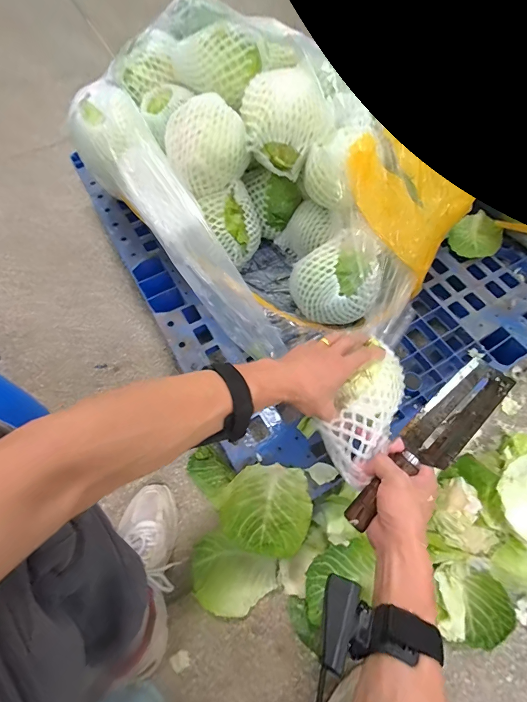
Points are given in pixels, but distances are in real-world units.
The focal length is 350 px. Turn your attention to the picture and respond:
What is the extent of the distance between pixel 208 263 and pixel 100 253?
476mm

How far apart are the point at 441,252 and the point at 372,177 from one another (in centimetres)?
29.9

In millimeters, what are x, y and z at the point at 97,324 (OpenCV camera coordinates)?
(-398, -64, 830)

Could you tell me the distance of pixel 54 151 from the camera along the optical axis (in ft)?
3.752

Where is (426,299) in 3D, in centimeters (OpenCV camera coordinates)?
(32.9, -10.4, 70.0)

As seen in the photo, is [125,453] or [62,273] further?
[62,273]

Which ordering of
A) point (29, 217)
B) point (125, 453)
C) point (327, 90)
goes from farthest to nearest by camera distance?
point (29, 217) > point (327, 90) > point (125, 453)

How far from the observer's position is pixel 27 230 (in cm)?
100.8

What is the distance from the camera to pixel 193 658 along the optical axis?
0.558 meters

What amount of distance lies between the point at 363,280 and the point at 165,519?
521 mm

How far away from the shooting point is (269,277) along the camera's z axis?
2.379 feet

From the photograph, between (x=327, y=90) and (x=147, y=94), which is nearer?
(x=327, y=90)

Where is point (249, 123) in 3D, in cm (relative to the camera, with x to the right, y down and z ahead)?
(-2.3, -36.7, 55.9)

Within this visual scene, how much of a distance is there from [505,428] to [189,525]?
66.6cm

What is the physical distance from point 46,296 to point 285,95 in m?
0.714

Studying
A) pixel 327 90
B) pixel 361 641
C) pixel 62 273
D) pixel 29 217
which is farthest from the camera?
pixel 29 217

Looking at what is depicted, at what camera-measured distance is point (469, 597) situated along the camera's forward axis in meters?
0.589

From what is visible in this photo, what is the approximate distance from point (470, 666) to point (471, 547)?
176 mm

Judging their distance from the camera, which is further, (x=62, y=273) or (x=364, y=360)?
(x=62, y=273)

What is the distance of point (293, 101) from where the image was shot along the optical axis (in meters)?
0.525

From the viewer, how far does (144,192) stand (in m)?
0.588

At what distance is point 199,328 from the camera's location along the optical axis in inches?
26.27

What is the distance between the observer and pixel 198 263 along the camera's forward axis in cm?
59.2
